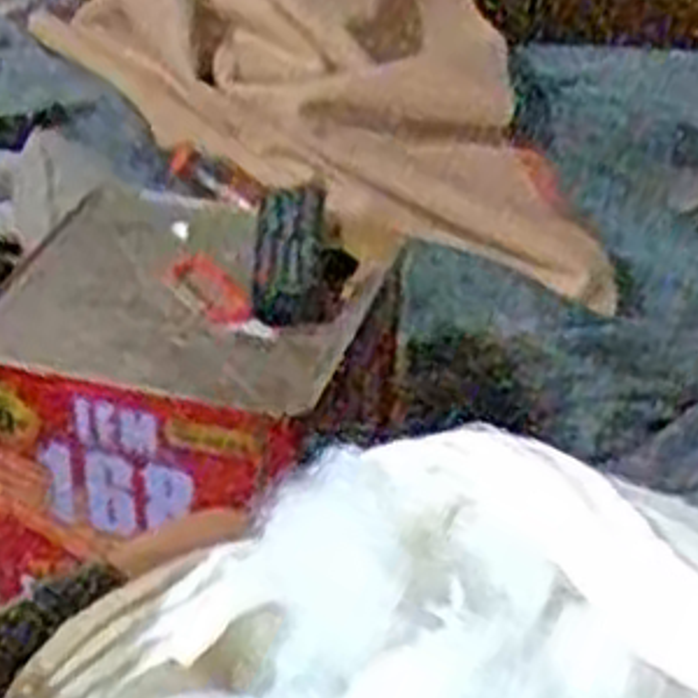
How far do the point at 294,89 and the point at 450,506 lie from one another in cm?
90.9

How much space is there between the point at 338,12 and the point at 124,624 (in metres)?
0.883

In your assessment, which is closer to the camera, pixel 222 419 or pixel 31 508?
pixel 222 419

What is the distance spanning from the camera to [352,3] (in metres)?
1.194

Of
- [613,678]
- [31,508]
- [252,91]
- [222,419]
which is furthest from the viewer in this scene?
[252,91]

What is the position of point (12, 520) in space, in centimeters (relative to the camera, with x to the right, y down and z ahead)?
(-20.8, 10.6, 92.9)

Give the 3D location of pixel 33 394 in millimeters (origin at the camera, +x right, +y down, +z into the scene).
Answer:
(-184, 27, 883)

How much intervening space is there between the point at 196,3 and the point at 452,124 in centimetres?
25.2

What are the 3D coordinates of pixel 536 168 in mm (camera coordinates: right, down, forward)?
(142, -135, 1171)

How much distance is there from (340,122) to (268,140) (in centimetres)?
6.6

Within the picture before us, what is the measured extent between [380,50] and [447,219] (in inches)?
5.48

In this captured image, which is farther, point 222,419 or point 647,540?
point 222,419

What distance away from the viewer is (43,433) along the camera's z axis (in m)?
0.889

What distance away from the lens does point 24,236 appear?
1.318m

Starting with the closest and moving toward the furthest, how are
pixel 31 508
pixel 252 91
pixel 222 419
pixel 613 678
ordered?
pixel 613 678 → pixel 222 419 → pixel 31 508 → pixel 252 91

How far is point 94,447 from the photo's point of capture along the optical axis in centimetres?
88.1

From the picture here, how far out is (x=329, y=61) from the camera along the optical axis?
1196 mm

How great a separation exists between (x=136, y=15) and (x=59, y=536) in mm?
525

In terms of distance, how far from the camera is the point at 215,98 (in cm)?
122.2

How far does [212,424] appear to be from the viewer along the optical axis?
2.744 ft

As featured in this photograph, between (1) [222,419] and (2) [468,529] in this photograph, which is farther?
(1) [222,419]

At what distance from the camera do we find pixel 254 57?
1205mm

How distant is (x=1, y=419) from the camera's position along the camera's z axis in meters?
0.900
